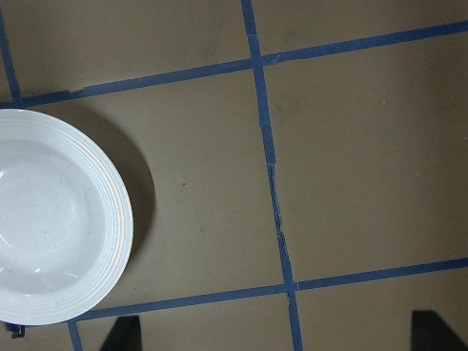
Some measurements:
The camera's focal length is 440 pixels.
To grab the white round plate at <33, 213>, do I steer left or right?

Left.

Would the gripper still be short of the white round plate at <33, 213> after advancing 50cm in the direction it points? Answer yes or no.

No.

